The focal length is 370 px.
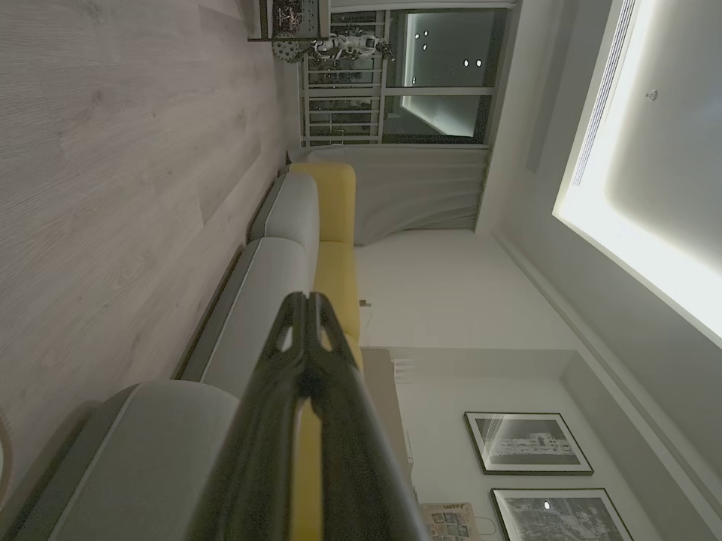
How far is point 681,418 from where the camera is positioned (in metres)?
2.301

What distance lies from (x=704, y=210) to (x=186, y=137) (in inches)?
115.60

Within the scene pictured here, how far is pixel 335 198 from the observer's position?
2917mm

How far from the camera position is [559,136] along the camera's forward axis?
11.362ft

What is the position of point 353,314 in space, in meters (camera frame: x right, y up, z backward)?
(-0.057, -0.272, -2.304)

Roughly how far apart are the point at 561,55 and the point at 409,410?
11.053 ft

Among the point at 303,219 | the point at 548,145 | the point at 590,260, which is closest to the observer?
the point at 303,219

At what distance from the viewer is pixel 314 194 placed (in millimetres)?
2514

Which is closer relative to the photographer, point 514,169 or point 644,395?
point 644,395

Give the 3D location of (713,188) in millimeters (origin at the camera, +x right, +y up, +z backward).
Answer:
(2098, 488, -2332)

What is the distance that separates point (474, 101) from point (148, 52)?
358.0 centimetres

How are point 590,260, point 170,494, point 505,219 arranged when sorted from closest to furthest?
point 170,494 → point 590,260 → point 505,219

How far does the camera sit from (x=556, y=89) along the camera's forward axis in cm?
351.4

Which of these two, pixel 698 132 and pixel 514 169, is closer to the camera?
pixel 698 132

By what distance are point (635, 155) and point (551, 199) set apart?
2.415 ft

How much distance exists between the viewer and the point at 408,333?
2.630 m

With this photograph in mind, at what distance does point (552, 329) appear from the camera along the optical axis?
2840 mm

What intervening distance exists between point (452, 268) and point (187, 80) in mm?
2789

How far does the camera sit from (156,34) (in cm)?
89.8

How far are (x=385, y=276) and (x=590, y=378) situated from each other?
159.6cm

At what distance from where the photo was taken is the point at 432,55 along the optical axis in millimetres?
3529

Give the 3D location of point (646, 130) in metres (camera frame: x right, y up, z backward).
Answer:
(2.038, 1.008, -2.774)

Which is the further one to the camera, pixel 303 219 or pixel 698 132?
pixel 698 132
